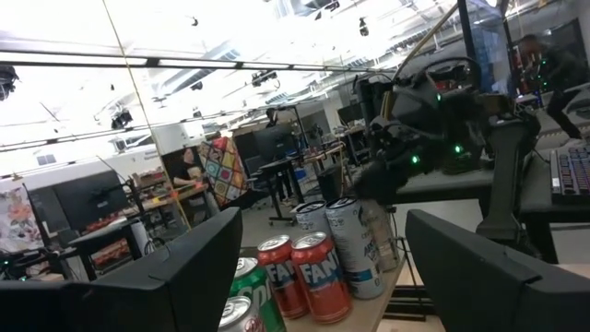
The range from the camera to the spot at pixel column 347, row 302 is 44 centimeters.
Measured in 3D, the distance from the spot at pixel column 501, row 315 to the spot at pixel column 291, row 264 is 42 centimeters.
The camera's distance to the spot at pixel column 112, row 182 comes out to 302 centimeters.
